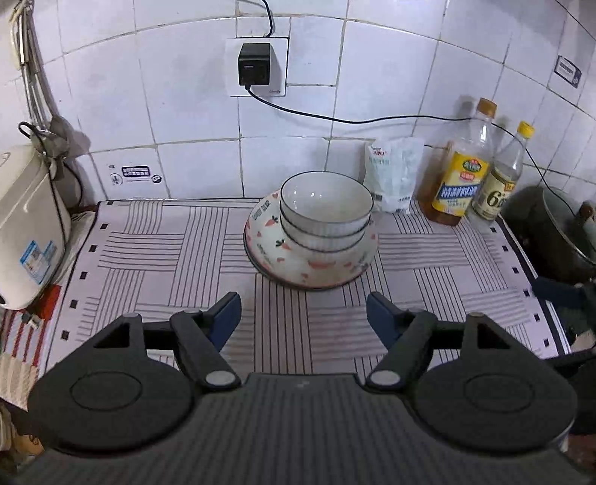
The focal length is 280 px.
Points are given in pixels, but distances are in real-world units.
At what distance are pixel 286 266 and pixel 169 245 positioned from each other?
20.5 cm

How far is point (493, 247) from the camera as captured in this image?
0.49 m

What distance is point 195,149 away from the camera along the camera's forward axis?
1.454 feet

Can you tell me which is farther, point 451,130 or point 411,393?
point 451,130

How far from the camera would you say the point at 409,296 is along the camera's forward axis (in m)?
0.41

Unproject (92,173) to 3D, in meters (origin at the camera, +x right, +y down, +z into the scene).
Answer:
(-0.412, -0.134, 0.442)

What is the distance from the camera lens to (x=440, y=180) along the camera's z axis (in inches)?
18.77

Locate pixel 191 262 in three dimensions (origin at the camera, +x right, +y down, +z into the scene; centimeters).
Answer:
(-16.9, 3.2, 42.5)

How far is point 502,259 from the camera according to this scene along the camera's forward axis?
1.541 feet

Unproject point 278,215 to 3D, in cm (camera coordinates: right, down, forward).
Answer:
(-3.3, -4.4, 46.6)

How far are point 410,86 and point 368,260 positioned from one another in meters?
0.29

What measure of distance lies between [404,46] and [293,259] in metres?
0.37

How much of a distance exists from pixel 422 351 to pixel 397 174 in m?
0.43

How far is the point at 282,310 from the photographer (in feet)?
1.26

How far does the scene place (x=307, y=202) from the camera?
0.35m

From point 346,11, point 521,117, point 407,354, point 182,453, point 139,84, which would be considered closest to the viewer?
point 182,453

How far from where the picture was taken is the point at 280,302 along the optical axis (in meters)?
0.39

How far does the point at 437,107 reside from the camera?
1.334 feet

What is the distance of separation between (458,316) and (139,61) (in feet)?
2.07

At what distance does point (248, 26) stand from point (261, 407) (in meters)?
0.41

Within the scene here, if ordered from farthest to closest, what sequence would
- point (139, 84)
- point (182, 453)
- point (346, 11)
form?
point (139, 84) → point (346, 11) → point (182, 453)

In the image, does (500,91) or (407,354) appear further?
(500,91)

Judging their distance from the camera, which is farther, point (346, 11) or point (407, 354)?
point (346, 11)
